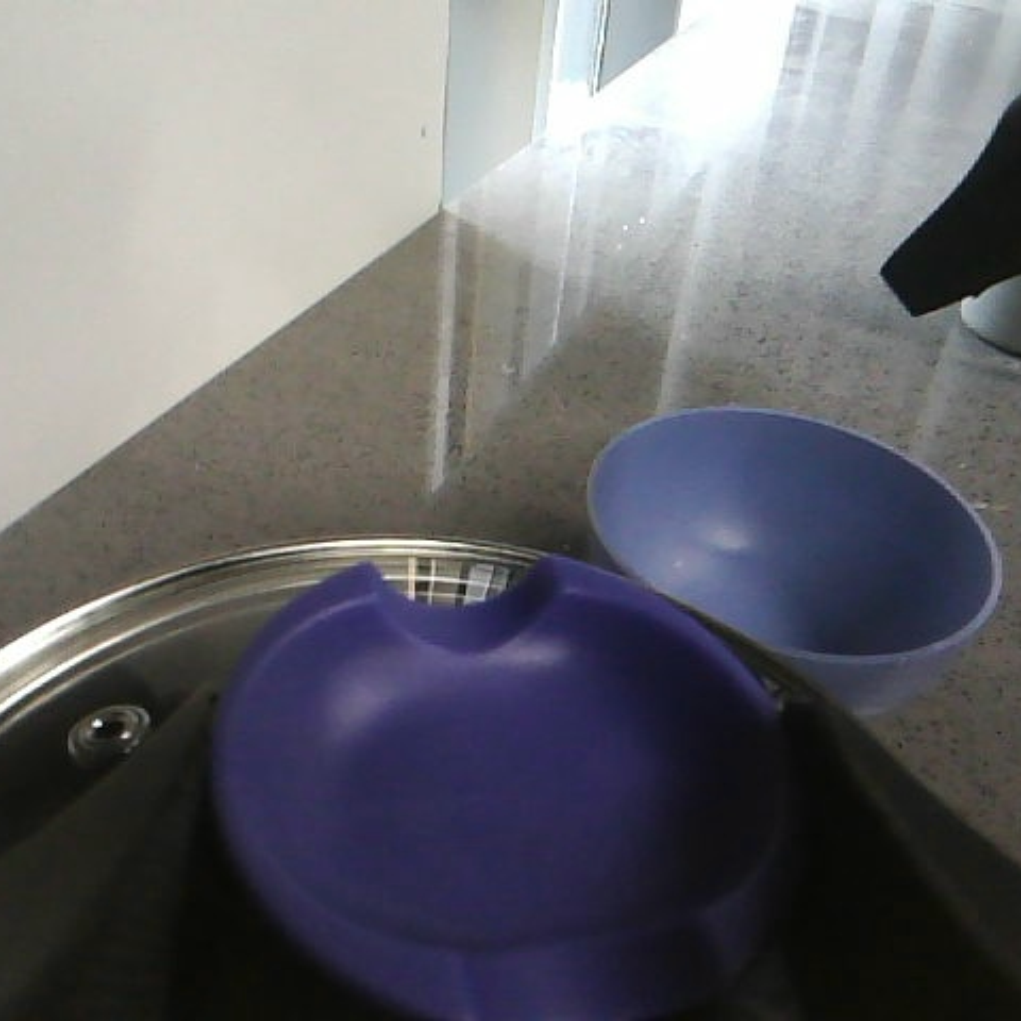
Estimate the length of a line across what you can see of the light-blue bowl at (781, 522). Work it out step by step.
Physical size ≈ 14.9 cm
Edge pixels: (624, 433), (973, 637)
Size in the image = √((973 - 624)² + (637 - 433)²) = 404 px
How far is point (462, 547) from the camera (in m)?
0.20
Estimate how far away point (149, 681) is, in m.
0.18
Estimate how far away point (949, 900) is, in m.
0.07
